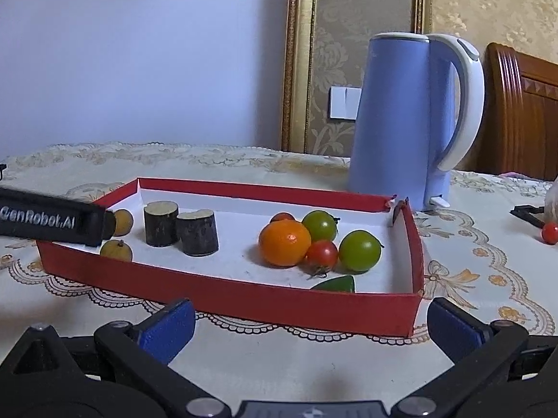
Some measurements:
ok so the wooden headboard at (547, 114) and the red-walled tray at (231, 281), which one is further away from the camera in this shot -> The farther one is the wooden headboard.
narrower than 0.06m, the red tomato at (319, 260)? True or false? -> True
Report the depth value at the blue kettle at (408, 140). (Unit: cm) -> Looks like 43.0cm.
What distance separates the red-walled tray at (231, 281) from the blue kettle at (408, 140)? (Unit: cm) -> roughly 30.3cm
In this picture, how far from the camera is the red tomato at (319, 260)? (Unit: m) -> Depth: 0.289m.
